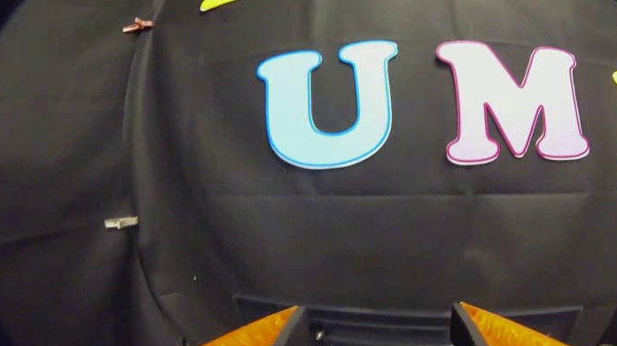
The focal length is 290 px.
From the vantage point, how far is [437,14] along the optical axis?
54.9 centimetres

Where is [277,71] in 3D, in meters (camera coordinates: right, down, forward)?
(-0.088, -0.282, 0.671)

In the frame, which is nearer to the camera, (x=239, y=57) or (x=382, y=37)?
(x=382, y=37)

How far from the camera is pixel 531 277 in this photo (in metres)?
0.474

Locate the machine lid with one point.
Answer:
[384,326]

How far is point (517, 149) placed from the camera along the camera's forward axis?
49.8cm

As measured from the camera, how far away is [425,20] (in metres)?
0.559

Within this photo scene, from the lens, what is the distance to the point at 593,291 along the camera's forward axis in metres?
0.398

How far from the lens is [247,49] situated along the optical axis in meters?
0.704

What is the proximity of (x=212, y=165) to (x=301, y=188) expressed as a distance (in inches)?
9.93

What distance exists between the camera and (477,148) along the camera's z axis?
1.737 feet

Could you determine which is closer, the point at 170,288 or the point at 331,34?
the point at 331,34

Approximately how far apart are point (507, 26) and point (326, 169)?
0.595m

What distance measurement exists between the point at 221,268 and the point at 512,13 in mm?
1079

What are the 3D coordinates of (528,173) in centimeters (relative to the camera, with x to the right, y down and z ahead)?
(46.1, -0.7, 48.8)

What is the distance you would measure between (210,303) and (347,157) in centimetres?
64.2

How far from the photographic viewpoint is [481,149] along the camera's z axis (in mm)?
526

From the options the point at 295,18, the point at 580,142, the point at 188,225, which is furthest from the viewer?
the point at 188,225
